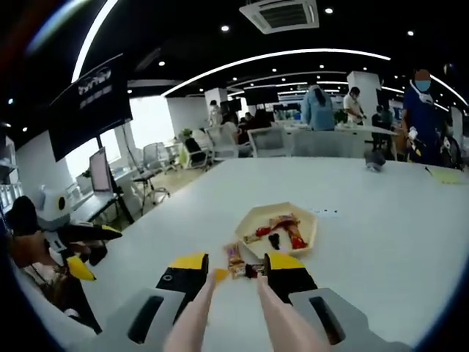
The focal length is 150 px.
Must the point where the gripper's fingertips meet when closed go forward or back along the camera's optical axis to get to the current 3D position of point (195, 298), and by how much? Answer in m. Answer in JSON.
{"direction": "back", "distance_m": 0.075}

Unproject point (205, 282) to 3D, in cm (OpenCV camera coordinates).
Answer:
(-1.7, 5.2, 6.7)

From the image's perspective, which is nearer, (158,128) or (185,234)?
(185,234)

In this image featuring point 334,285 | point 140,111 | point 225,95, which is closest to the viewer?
point 334,285

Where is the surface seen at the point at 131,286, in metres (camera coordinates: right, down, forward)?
(-0.267, 0.265, 0.255)

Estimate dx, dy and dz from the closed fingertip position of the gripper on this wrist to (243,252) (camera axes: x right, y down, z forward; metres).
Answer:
(0.004, 0.111, 0.209)

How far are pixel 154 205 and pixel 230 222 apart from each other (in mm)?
2363

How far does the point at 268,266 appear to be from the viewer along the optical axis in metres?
0.087

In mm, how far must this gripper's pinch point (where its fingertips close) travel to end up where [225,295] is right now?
205

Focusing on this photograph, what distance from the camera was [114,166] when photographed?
3.419 meters

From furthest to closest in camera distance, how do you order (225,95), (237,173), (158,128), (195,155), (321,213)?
(225,95) > (158,128) > (195,155) > (237,173) > (321,213)

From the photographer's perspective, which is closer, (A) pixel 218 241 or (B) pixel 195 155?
(A) pixel 218 241

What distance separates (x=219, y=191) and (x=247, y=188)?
12.5cm

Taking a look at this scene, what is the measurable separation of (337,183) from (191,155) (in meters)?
2.150

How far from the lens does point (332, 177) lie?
0.603 m

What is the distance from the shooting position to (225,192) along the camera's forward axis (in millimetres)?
668

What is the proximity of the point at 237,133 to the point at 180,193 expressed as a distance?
162.9cm

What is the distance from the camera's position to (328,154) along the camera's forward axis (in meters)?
0.953

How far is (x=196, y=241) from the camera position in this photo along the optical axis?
40.6cm

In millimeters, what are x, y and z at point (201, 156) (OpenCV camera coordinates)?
(-584, -420, 2441)

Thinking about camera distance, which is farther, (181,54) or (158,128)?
(158,128)

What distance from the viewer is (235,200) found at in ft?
1.934

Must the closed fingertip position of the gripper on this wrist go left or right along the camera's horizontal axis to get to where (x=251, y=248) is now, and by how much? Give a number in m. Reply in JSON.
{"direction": "right", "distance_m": 0.024}

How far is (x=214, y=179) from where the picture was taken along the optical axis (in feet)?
2.725

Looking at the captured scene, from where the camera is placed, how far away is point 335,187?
52.9 centimetres

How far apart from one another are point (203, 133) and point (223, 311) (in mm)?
3390

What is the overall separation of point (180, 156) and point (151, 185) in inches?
59.43
